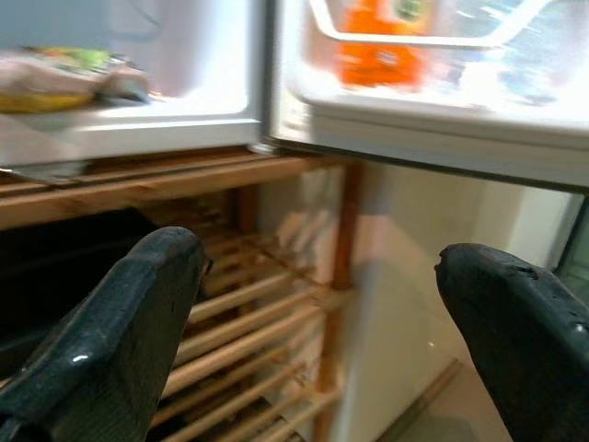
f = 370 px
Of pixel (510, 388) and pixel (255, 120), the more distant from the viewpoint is pixel (255, 120).
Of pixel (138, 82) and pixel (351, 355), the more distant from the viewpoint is pixel (351, 355).
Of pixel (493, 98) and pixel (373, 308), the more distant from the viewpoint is pixel (373, 308).
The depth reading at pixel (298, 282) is 55.7 centimeters.
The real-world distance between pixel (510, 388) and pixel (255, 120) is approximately 33.6 centimeters.
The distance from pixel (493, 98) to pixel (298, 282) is 39.8 centimeters.
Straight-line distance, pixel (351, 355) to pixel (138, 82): 46.8 centimeters.
